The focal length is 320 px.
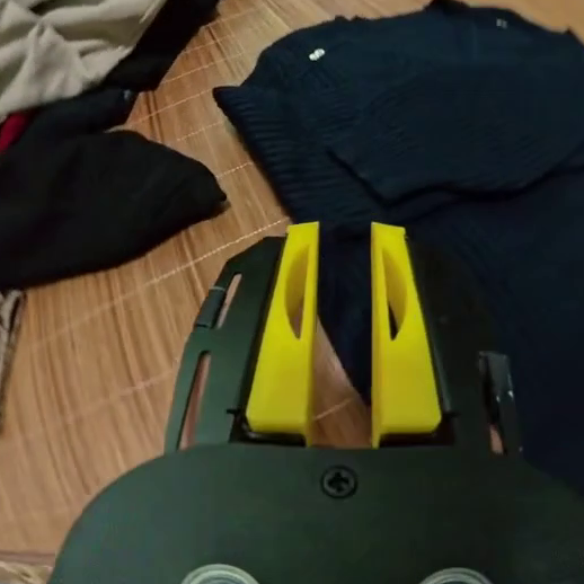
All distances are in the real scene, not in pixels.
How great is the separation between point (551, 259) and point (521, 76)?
0.21m

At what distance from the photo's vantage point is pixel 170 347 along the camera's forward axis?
20.2 cm

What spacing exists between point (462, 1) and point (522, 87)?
0.21 m

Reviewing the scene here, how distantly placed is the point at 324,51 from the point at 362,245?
22.5cm

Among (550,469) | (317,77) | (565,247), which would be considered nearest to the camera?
(550,469)

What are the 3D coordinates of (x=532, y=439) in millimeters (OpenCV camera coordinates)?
(140, 97, 149)

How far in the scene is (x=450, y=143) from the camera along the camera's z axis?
0.646 ft

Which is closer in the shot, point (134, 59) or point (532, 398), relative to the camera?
point (532, 398)

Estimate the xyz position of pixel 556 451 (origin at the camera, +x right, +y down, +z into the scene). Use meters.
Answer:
(0.157, 0.109, 0.143)

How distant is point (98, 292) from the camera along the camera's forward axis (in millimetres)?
222

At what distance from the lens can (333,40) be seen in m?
0.27

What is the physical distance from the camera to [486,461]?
0.162 ft

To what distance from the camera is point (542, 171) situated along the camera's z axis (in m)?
0.19

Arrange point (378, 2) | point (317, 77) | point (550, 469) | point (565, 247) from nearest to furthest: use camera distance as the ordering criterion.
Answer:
point (550, 469), point (565, 247), point (317, 77), point (378, 2)

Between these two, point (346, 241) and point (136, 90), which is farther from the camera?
point (136, 90)

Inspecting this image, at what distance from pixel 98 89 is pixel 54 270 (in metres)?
0.20

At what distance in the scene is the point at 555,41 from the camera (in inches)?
9.14

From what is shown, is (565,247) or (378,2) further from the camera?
(378,2)

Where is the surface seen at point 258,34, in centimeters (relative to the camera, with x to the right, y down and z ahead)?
(-5.2, -30.7, 30.5)

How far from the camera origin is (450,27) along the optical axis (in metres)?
0.27

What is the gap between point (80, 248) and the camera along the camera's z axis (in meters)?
0.22

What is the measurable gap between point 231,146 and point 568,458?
1.119 feet

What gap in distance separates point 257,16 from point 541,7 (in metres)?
0.52
